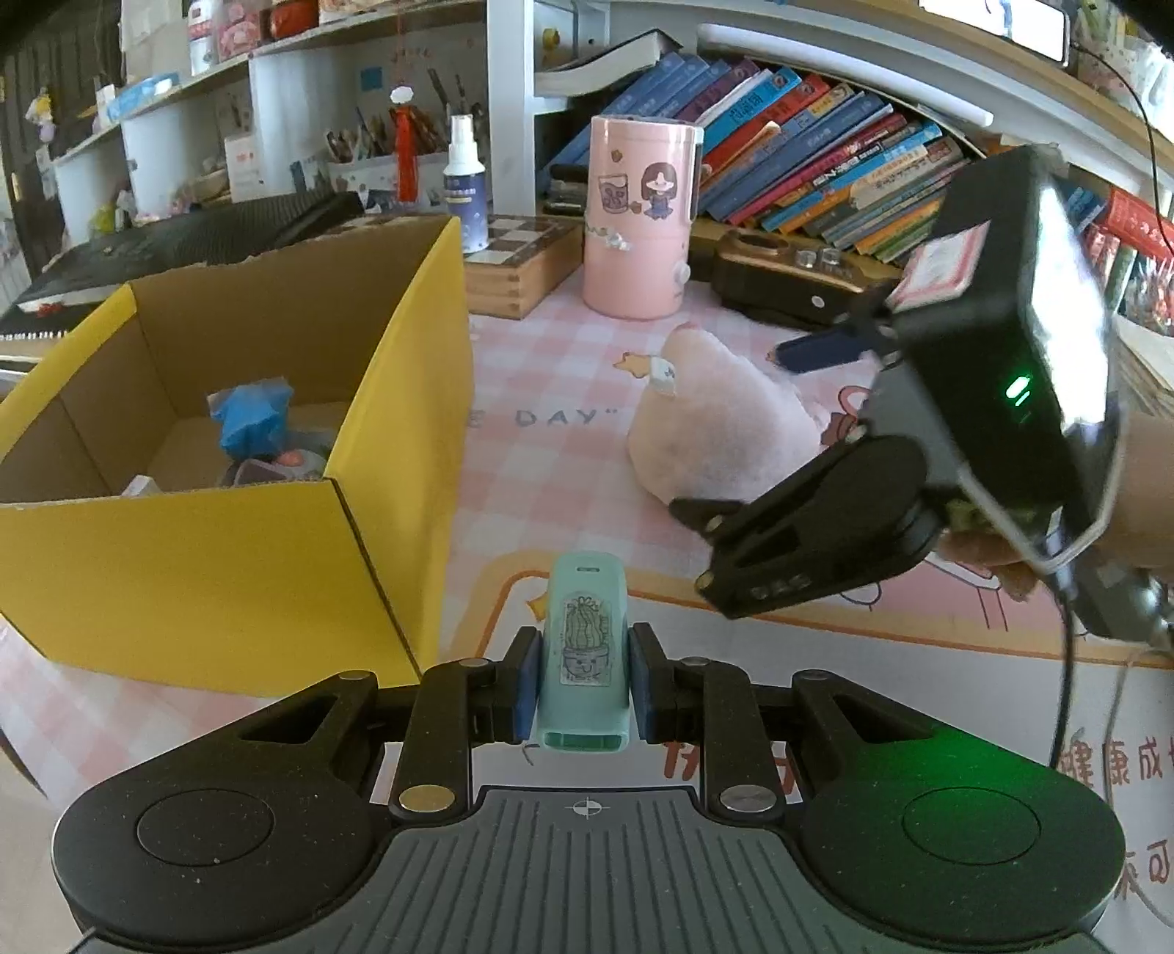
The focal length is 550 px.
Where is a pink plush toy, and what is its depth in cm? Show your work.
Position in the image: (716, 425)
Edge pixels: (676, 498), (758, 370)
Size in the image = sqrt((758 - 676)**2 + (498 - 370)**2) = 152 px
Real size ~ 6.9 cm
Depth = focal length * real size / size in the image = 550 * 6.9 / 152 = 25.0 cm
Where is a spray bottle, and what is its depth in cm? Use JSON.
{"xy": [464, 191], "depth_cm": 36.7}
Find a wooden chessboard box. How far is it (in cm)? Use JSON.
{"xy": [522, 264], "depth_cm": 39.5}
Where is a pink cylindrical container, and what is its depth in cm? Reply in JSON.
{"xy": [643, 220], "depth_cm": 36.2}
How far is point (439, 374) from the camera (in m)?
0.223
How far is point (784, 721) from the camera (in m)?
0.089
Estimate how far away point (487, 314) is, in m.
0.417
